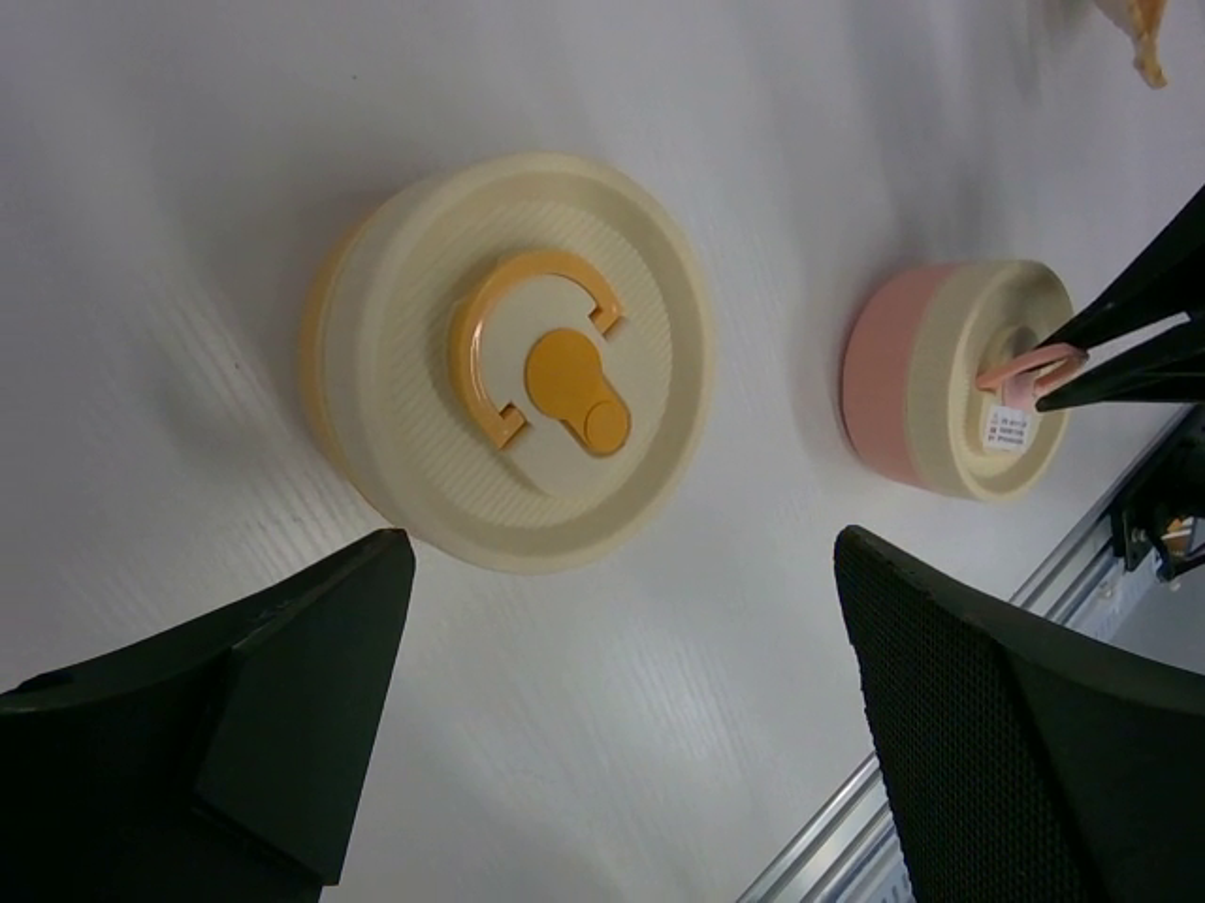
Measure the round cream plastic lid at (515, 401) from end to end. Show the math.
True span ≈ 10.9 cm
Edge pixels: (515, 157), (515, 570)
Apparent span = 570 - 157 = 413 px
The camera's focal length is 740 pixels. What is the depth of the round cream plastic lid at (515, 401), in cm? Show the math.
Distance = focal length · true span / apparent span = 740 · 10.9 / 413 = 19.5 cm
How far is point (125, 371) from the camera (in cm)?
19.9
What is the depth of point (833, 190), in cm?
34.4
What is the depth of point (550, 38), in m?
0.25
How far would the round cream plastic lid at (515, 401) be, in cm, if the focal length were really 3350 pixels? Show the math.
Distance = focal length · true span / apparent span = 3350 · 10.9 / 413 = 88.4 cm
